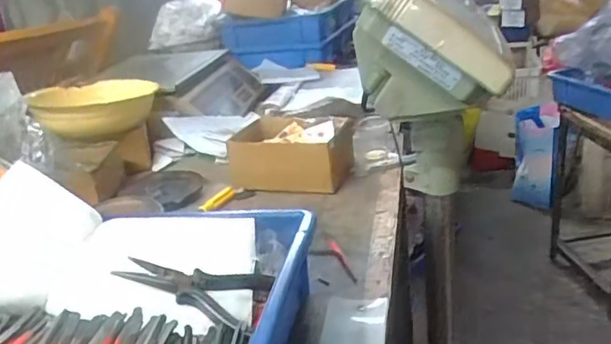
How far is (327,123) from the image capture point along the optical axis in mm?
807

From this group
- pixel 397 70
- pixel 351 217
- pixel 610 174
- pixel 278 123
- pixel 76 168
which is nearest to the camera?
pixel 397 70

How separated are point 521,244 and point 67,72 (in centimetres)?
133.3

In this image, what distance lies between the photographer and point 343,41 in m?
1.54

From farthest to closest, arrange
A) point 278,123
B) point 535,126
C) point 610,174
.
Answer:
1. point 535,126
2. point 610,174
3. point 278,123

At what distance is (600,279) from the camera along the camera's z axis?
5.107 ft

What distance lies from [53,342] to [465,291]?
4.108 ft

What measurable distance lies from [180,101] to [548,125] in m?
1.36

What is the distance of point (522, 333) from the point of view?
1.38 metres

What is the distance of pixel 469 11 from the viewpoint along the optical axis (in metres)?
0.68

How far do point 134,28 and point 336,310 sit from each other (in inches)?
43.63

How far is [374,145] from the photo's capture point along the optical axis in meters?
0.87

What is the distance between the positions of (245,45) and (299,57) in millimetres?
139

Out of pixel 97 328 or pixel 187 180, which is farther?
pixel 187 180

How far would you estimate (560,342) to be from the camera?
1345 millimetres

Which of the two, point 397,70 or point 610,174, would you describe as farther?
point 610,174

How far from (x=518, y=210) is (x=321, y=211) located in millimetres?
1387

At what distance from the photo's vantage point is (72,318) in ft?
1.41

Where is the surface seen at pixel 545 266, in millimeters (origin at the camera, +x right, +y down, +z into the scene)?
(679, 267, 1629)

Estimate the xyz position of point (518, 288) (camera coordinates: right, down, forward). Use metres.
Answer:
(0.564, 0.309, 1.526)

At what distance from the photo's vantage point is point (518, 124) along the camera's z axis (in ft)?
6.74

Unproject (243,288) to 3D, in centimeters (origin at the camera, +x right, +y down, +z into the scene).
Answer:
(-5.6, 10.5, 52.0)

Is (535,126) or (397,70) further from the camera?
(535,126)
